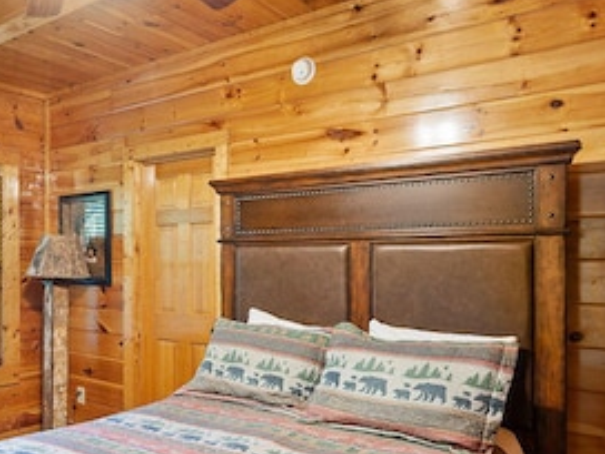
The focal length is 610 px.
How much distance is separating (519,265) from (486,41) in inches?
39.1

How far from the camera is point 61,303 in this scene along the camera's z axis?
4.01 metres

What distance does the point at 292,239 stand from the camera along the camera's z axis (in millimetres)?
2993

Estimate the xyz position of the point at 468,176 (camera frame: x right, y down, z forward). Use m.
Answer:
(0.63, -0.19, 2.60)

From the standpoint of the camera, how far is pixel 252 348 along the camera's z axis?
259cm

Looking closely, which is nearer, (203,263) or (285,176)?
(285,176)

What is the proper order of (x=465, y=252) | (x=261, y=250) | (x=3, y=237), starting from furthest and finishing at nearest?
(x=3, y=237)
(x=261, y=250)
(x=465, y=252)

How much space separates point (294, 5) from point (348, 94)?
51cm

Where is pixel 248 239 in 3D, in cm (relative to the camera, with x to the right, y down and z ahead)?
(-30, 7, 313)

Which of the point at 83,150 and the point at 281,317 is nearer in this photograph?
the point at 281,317

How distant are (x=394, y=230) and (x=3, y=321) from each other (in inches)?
111

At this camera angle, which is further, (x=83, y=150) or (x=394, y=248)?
(x=83, y=150)

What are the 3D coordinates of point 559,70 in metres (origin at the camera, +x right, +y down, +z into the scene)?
(0.98, -0.61, 2.67)

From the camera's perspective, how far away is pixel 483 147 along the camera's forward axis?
9.07ft

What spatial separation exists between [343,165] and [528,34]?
92 cm

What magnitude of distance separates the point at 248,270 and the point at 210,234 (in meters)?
0.57

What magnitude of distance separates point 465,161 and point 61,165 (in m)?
2.92

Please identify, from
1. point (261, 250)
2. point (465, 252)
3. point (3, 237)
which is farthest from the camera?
point (3, 237)

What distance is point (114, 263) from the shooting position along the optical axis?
3.93 m

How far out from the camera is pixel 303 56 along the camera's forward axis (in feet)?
10.7

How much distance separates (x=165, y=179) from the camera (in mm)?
3811

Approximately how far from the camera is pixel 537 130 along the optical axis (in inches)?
106

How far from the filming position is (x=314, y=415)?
2249 millimetres
